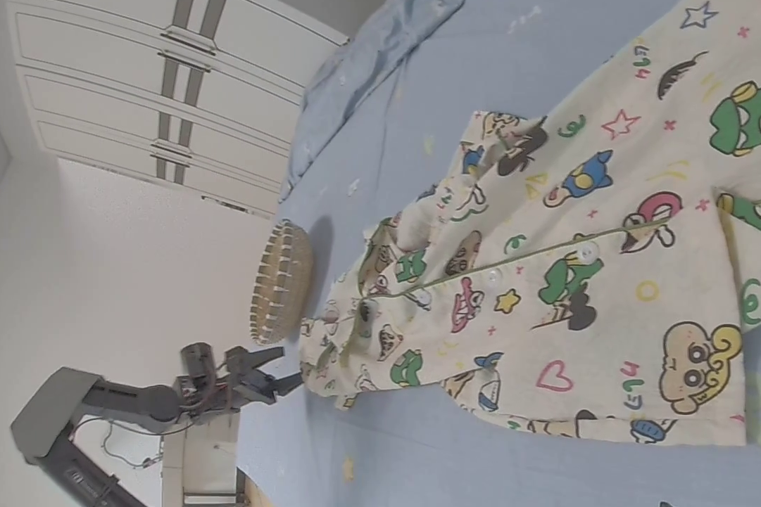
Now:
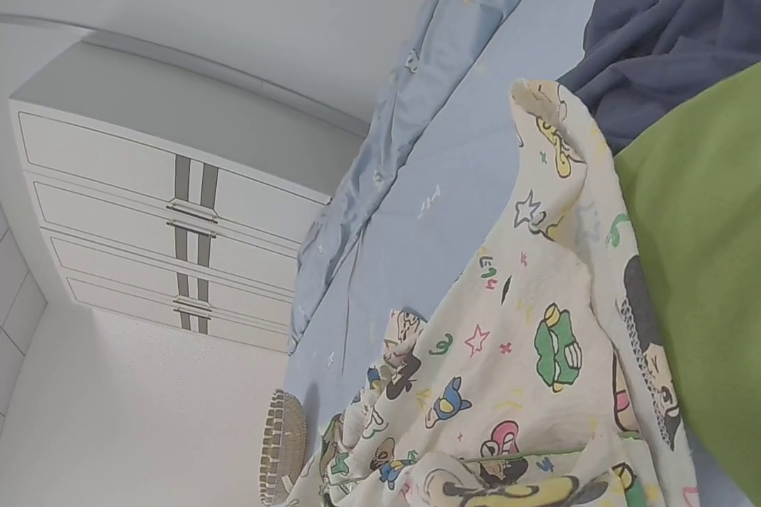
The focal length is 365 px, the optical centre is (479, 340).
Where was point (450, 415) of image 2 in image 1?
[585, 193]
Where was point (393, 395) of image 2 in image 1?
[505, 172]
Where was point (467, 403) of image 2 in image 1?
[608, 180]
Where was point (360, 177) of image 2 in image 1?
[415, 1]
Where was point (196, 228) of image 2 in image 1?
[189, 61]
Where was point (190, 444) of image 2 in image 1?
[155, 304]
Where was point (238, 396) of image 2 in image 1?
[209, 254]
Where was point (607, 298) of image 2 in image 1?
out of view
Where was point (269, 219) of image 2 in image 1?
[274, 56]
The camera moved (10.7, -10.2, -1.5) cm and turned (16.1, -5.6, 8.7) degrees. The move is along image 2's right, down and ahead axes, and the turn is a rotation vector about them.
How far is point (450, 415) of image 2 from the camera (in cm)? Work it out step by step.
Match in image 1: (585, 193)
Lens distortion: too large to triangulate
Depth ≈ 26.8 cm
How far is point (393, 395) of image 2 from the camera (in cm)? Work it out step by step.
Match in image 1: (505, 172)
Lens distortion: too large to triangulate
Depth ≈ 30.6 cm
